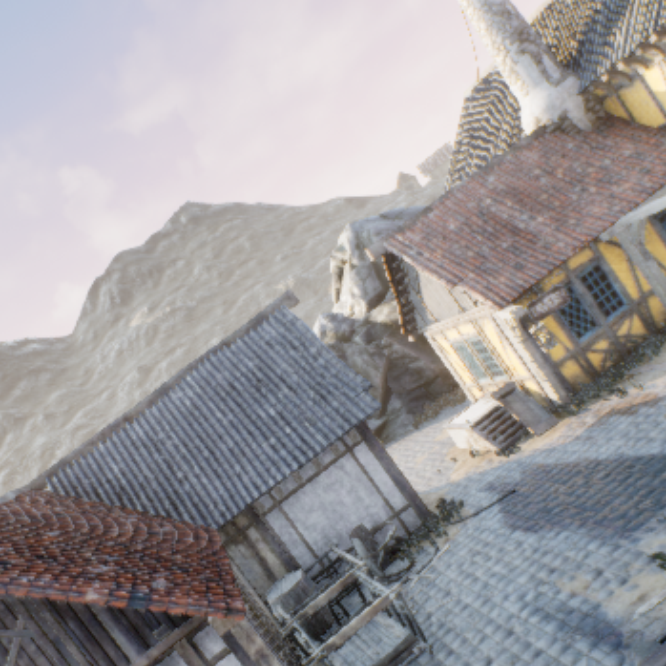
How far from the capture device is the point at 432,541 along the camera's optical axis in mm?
12376

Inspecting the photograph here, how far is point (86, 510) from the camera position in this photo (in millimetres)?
11260

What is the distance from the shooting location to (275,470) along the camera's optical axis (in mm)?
12187

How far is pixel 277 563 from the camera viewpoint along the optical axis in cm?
1265

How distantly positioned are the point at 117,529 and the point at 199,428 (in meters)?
3.79

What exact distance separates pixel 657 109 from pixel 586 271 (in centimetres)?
456

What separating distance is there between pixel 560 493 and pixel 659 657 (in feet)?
16.1

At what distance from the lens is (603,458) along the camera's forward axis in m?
11.9

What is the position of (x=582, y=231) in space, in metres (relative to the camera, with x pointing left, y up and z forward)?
(-5.59, 2.15, 15.72)

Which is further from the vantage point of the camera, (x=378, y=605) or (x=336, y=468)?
(x=336, y=468)

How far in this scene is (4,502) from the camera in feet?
34.7

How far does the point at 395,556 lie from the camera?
13.1 m

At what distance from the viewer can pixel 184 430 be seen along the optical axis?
13.3 m

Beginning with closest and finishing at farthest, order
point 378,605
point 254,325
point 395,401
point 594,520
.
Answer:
point 378,605
point 594,520
point 254,325
point 395,401

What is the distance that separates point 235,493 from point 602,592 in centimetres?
663

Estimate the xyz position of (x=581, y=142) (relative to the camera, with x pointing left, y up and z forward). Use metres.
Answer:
(-6.16, 4.68, 17.84)

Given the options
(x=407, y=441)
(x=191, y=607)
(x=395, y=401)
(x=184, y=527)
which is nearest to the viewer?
(x=191, y=607)

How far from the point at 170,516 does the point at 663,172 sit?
1383cm

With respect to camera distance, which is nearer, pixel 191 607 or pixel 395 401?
pixel 191 607

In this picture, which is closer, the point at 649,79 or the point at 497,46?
the point at 649,79

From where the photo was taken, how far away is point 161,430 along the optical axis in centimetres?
1335

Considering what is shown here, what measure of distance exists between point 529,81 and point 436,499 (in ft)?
37.2

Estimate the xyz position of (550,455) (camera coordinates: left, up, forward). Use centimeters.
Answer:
(-445, -267, 1342)
